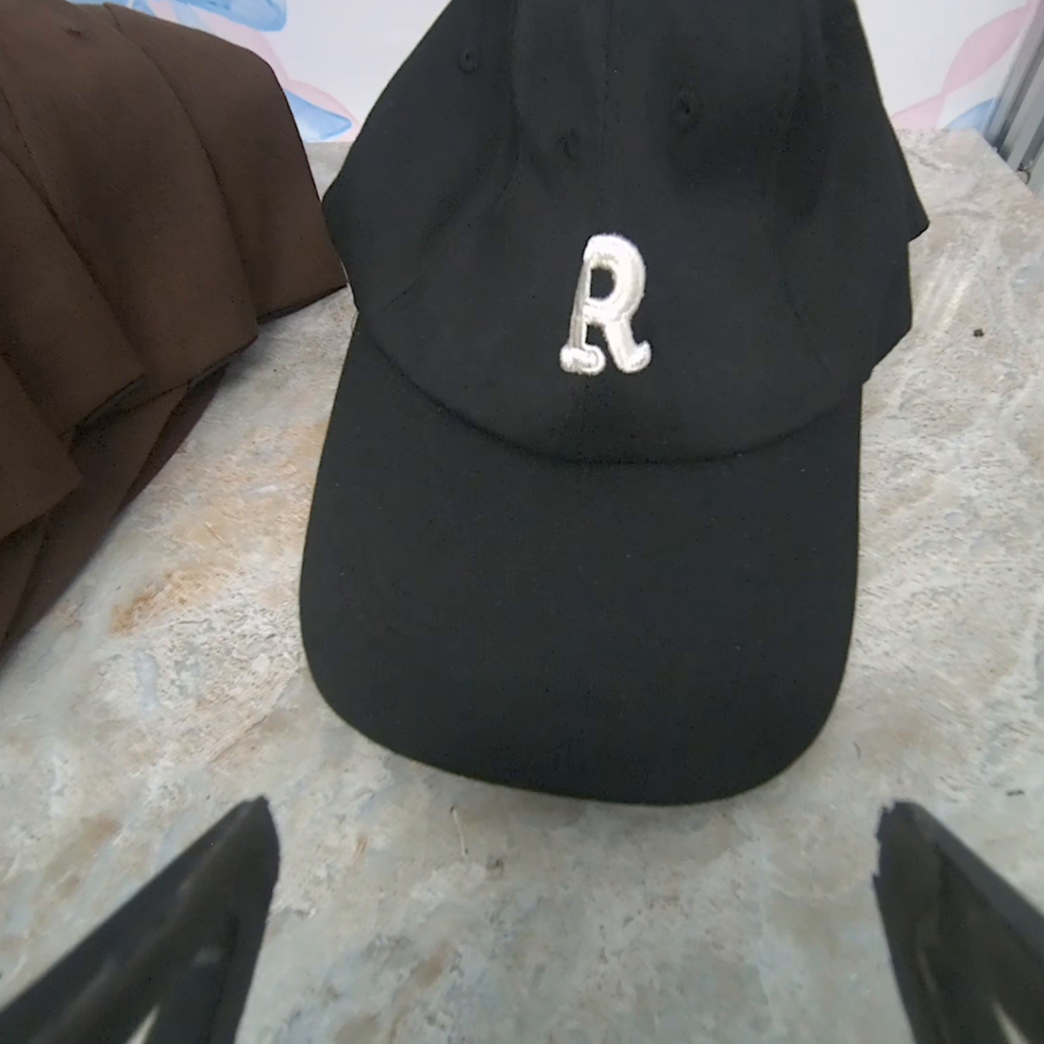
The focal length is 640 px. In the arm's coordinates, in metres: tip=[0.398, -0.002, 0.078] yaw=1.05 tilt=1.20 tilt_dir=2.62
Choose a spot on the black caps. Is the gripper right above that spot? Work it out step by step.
Black caps: pixel (582, 499)
Going straight down, the gripper lands at: (588, 926)
Offset right in the picture ≈ -0.002 m
Offset up in the picture ≈ 0.088 m
Picture right, in the arm's axes = (cos(yaw), sin(yaw)) = (cos(1.05), sin(1.05)) = (0.498, 0.867)
Picture up, in the arm's axes = (-sin(yaw), cos(yaw)) = (-0.867, 0.498)
Move = offset right × picture right + offset up × picture up = -0.002 × (0.498, 0.867) + 0.088 × (-0.867, 0.498) = (-0.077, 0.042) m
Target = tip + move = (0.398, -0.002) + (-0.077, 0.042) = (0.321, 0.040) m
Length of the move = √((-0.077)² + 0.042²) = 0.088 m
Lined up (within 0.02 m)? 0.088 ≥ 0.02, so no
